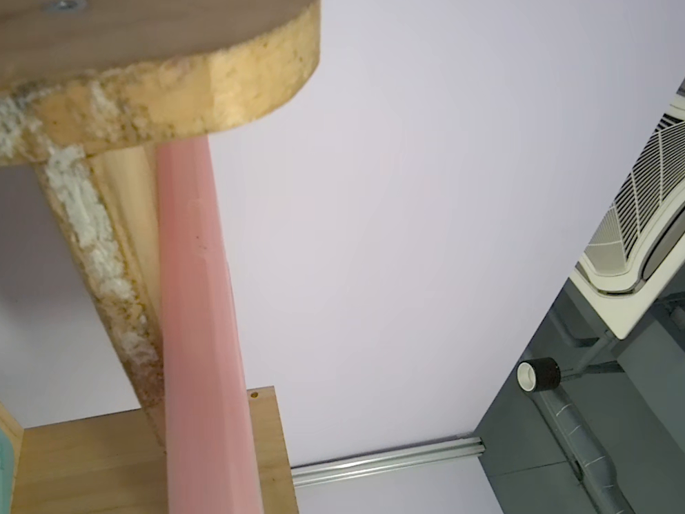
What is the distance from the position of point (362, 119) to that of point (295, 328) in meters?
0.281

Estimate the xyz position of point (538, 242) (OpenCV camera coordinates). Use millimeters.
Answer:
(249, -11, 664)

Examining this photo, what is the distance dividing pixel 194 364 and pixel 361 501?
0.866 m

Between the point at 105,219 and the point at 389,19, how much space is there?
0.384 m

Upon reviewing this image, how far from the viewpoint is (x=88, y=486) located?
382mm

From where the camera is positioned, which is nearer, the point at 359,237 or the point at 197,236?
the point at 197,236

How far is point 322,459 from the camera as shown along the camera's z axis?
907 millimetres

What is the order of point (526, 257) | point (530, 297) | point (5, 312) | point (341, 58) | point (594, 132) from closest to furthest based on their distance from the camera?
point (341, 58), point (5, 312), point (594, 132), point (526, 257), point (530, 297)

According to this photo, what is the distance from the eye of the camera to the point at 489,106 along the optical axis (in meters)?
0.516

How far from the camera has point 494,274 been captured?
68.4 cm

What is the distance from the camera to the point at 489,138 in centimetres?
53.9

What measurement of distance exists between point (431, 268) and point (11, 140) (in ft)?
1.911

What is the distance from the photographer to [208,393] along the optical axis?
4.67 inches

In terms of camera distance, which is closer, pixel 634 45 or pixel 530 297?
pixel 634 45

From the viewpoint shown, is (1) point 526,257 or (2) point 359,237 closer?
(2) point 359,237

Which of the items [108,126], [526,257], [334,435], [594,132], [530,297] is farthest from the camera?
[334,435]

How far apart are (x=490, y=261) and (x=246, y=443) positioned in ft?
1.921

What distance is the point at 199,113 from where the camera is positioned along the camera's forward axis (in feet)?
0.319

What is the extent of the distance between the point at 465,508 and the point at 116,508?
719 mm

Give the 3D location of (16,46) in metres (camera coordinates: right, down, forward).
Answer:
(-0.067, -0.040, 0.093)

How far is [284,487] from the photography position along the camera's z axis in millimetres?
409

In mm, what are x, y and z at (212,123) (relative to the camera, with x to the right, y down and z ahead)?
(-28, -25, 99)

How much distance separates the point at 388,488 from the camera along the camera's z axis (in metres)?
0.898
